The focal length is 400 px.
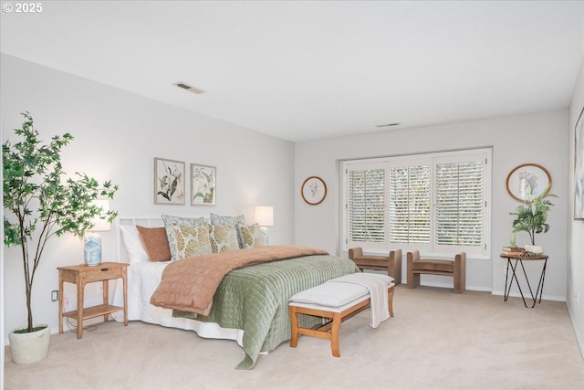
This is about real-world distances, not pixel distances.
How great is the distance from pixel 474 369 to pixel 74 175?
12.7ft

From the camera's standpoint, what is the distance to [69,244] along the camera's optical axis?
3.92 metres

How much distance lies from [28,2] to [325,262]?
10.6 feet

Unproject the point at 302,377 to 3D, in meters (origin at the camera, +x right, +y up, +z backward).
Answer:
(0.07, -1.24, -2.73)

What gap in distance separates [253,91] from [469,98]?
8.26 feet

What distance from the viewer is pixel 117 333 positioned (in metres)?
3.73

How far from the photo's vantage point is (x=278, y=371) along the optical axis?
2844mm

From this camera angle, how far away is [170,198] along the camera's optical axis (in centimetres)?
500

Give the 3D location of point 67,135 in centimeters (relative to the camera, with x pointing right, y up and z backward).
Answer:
(-190, 50, -341)

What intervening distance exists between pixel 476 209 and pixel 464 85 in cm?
231

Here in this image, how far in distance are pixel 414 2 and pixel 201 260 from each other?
8.70 ft

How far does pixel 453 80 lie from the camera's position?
409 centimetres

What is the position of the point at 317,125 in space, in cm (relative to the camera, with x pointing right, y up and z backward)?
(38, 106, -613)

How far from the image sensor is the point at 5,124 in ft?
11.5

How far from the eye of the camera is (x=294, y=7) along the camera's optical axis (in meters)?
2.62

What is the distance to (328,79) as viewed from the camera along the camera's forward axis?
4043mm

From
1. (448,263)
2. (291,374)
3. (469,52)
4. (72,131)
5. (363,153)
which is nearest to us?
(291,374)

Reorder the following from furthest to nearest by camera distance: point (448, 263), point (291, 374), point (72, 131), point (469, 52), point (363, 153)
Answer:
point (363, 153), point (448, 263), point (72, 131), point (469, 52), point (291, 374)

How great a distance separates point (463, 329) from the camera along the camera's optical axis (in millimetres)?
3854

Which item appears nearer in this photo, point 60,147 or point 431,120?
point 60,147

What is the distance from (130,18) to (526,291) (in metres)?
5.57

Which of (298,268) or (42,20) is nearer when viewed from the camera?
(42,20)

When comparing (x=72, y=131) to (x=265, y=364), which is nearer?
(x=265, y=364)
